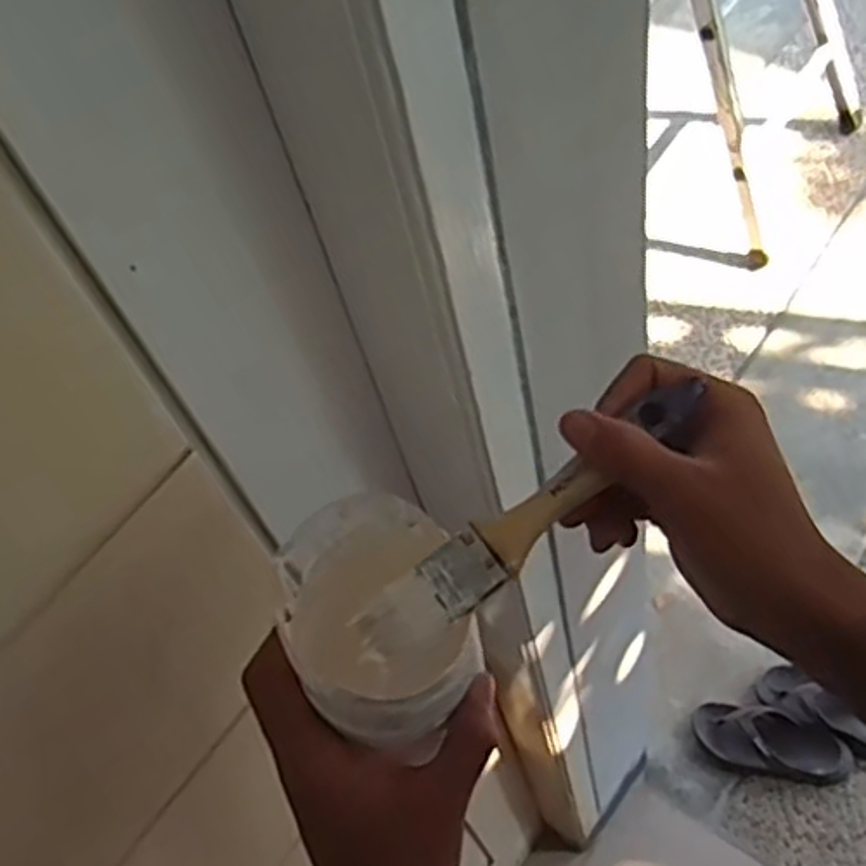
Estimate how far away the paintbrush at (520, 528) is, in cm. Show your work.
Edge pixels: (366, 649), (705, 387)
Real size across the line of sight: about 17.6 cm
Apparent size = sqrt((705 - 366)^2 + (649 - 387)^2) = 428 px
Focal length: about 980 px
Distance = focal length * real size / apparent size = 980 * 17.6 / 428 = 40.3 cm
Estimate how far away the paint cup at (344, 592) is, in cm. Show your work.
Edge pixels: (388, 494), (388, 755)
Real size across the line of sight: about 11.6 cm
Apparent size = 755 - 494 = 261 px
Distance = focal length * real size / apparent size = 980 * 11.6 / 261 = 43.6 cm
